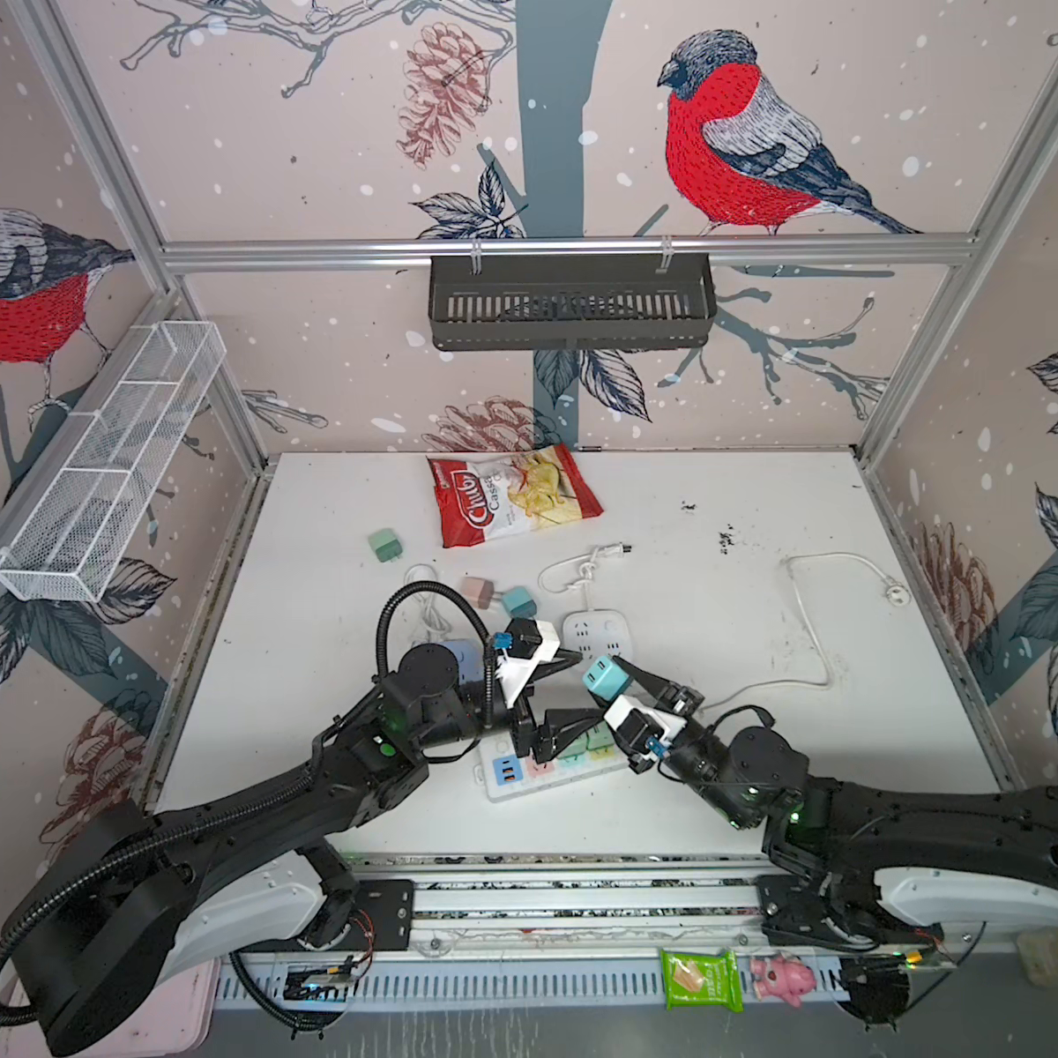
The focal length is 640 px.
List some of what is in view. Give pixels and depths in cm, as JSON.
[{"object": "white power strip cable", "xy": [897, 594], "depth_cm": 100.5}, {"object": "red chips bag", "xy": [478, 498], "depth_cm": 109.9}, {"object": "white socket cable with plug", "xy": [561, 575], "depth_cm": 105.4}]
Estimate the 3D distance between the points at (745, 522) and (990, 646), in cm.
39.4
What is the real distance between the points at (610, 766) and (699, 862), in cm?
15.6
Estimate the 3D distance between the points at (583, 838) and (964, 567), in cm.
71.1
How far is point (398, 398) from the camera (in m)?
1.188
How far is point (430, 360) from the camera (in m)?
1.122
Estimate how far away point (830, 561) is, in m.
1.063
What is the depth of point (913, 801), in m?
0.550
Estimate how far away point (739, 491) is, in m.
1.164
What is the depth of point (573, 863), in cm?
80.4
